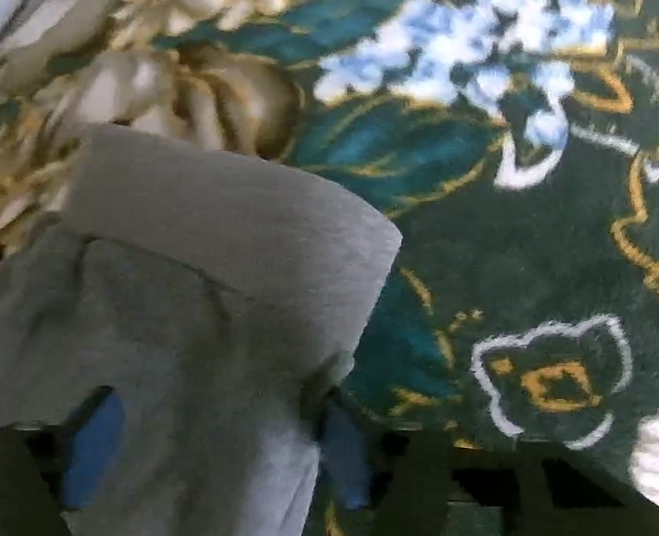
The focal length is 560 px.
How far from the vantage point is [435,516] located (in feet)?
0.233

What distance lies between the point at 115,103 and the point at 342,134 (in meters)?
0.133

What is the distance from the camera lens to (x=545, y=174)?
19.6 cm

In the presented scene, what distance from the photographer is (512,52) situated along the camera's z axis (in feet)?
0.693

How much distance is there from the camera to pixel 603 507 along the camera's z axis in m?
0.074

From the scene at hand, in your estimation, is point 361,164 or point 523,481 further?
point 361,164

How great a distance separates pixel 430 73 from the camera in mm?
222

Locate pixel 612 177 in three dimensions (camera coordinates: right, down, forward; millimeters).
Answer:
(103, -32, 186)

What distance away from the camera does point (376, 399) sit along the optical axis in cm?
19.6

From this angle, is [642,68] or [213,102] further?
[213,102]

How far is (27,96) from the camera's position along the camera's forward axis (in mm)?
315

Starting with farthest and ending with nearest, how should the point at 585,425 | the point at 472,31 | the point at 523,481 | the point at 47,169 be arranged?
the point at 47,169 > the point at 472,31 > the point at 585,425 > the point at 523,481

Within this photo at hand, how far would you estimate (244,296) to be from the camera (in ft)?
0.529

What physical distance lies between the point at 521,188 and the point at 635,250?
4.7 cm

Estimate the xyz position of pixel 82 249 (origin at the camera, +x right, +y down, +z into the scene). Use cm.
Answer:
(-8.1, -0.6, 17.7)

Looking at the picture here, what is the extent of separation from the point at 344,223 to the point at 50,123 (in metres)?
0.224

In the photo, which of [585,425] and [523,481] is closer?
[523,481]

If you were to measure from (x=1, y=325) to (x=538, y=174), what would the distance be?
0.196 metres

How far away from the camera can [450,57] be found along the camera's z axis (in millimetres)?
221

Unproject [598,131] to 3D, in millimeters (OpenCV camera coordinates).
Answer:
(101, -49, 192)

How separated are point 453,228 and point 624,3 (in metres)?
0.124

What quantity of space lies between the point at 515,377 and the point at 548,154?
0.080 meters

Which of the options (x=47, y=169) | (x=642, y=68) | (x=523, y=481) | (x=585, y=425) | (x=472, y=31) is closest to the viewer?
(x=523, y=481)
